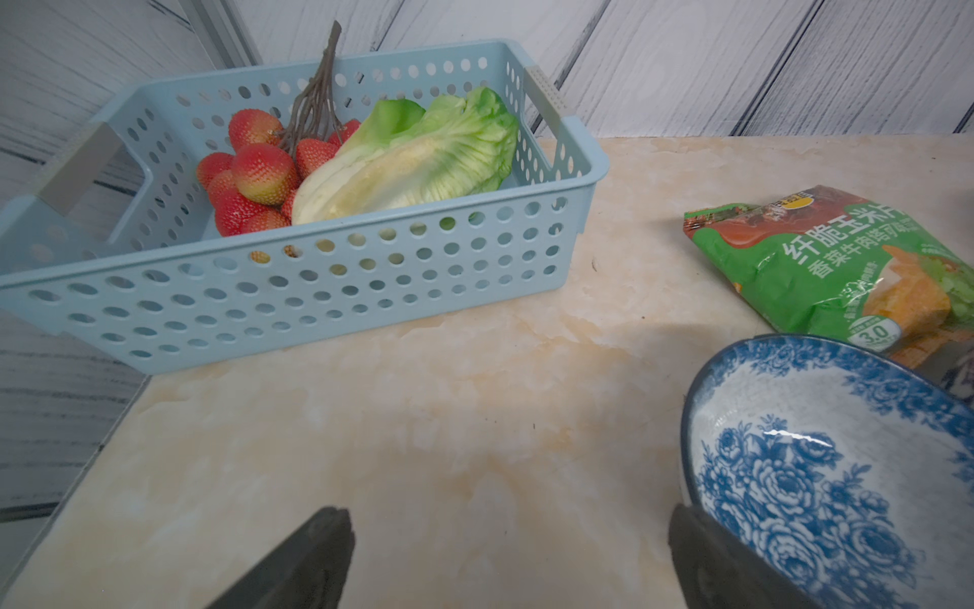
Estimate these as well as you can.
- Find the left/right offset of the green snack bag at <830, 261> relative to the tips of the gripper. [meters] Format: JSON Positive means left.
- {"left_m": -0.185}
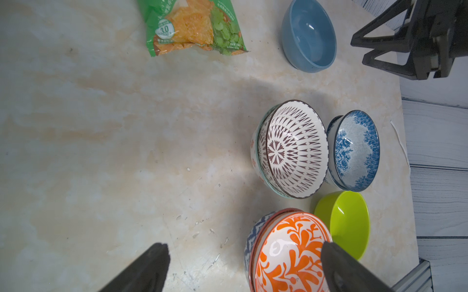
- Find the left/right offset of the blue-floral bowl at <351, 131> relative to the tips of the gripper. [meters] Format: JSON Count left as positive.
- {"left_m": -0.197}
